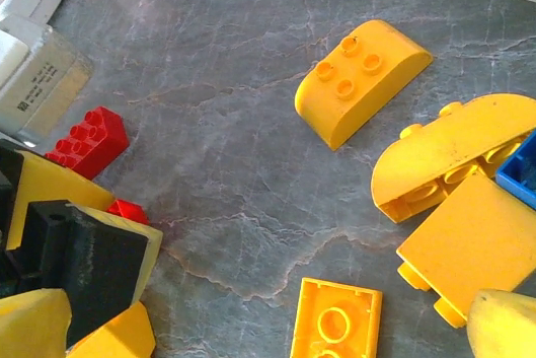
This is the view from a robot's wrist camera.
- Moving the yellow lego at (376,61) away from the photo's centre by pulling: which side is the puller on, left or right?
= right
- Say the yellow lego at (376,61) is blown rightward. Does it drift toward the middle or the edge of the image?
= the edge
